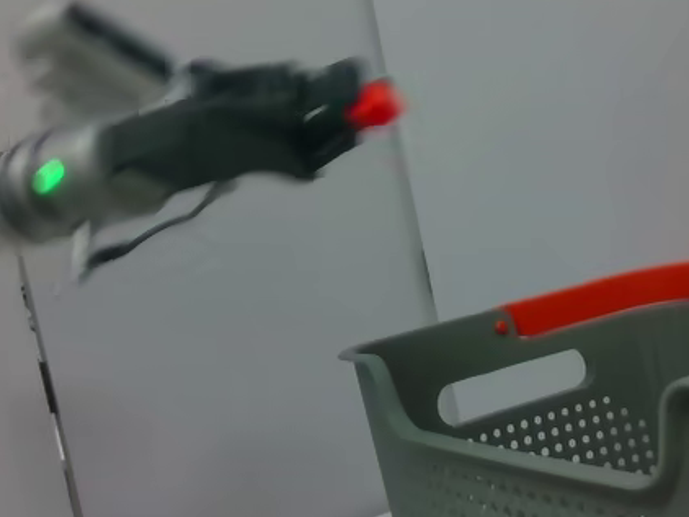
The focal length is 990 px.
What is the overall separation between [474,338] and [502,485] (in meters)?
0.204

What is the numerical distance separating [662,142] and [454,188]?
24.4 centimetres

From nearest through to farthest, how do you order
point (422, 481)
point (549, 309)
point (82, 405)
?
point (422, 481) → point (549, 309) → point (82, 405)

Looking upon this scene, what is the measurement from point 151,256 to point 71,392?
13.1 cm

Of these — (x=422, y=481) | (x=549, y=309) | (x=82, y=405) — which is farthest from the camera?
(x=82, y=405)

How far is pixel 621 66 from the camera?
2.232 ft

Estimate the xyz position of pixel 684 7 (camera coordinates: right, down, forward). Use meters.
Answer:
(0.212, -0.157, 0.625)

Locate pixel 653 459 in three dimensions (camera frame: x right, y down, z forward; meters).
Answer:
(0.200, 0.130, 0.647)

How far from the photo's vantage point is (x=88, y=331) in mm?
826

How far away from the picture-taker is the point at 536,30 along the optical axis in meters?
0.745

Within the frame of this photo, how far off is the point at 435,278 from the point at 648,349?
1.029 feet

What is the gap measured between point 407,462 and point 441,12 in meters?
0.464

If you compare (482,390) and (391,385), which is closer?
(391,385)

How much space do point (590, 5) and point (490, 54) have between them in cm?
11.6

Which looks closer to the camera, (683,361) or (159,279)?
(683,361)

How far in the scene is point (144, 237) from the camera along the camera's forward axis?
84.5 centimetres

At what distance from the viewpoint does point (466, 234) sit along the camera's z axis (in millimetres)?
877

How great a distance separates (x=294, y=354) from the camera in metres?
0.896

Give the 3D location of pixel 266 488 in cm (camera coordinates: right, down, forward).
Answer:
(-6.9, 20.4, 87.7)

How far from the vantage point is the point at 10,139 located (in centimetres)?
80.7

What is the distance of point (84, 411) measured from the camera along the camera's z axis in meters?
0.821

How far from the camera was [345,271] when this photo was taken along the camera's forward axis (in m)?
0.920

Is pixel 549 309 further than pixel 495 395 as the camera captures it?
No
